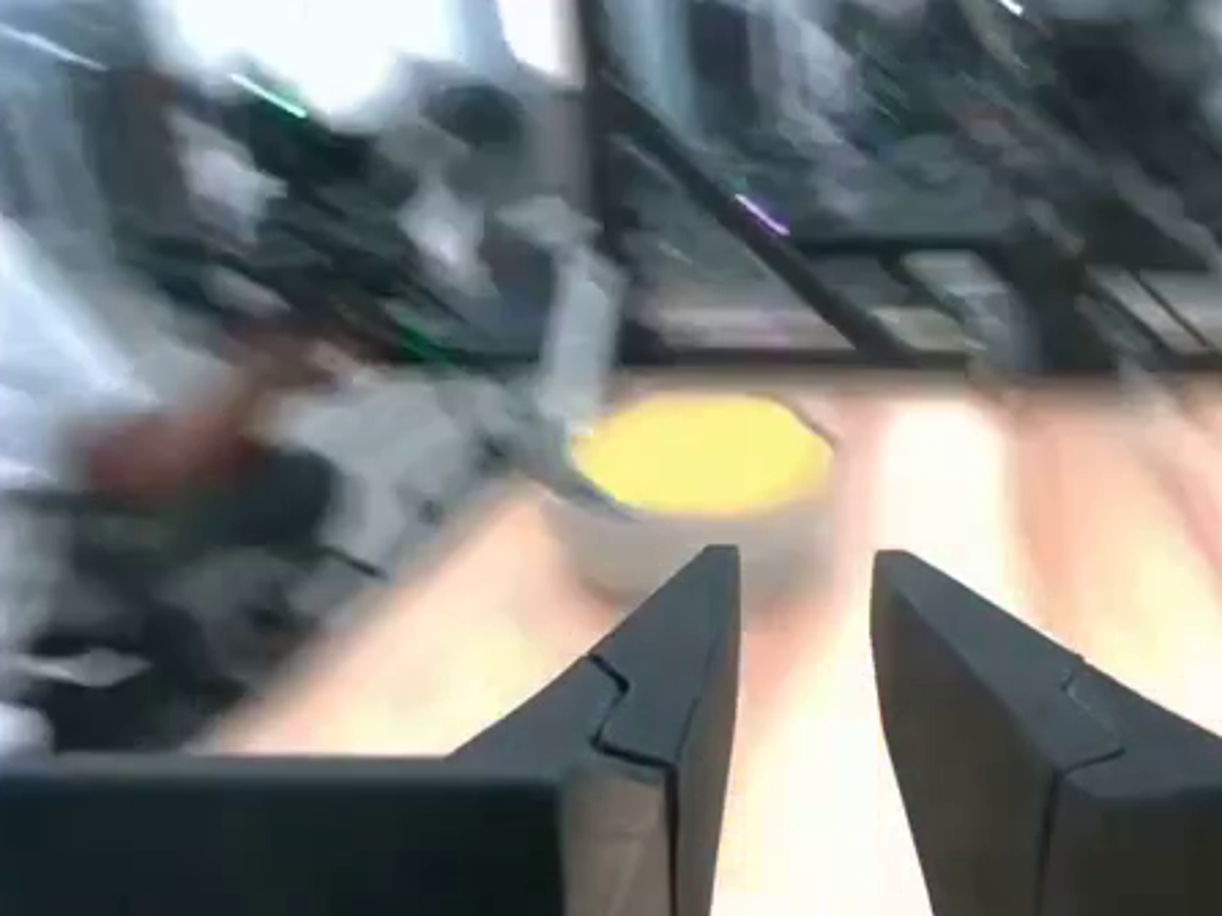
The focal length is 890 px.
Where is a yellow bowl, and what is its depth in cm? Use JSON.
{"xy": [706, 463], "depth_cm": 50.2}
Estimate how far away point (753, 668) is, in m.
0.39
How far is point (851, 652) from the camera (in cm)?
39.9
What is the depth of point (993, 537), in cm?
48.9
